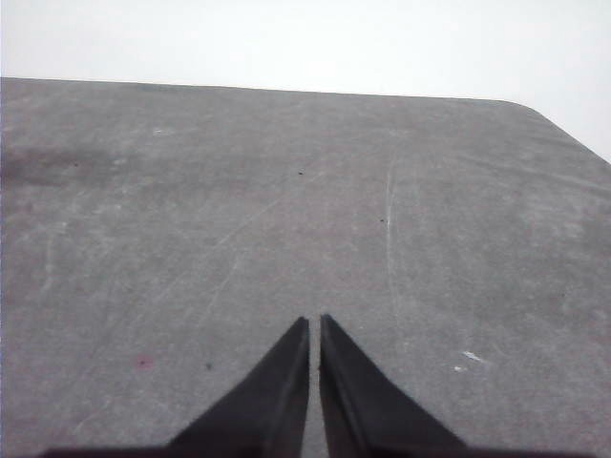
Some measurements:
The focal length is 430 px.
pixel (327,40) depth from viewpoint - 65.3 cm
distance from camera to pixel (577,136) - 74.7 cm
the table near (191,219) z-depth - 36.7 cm
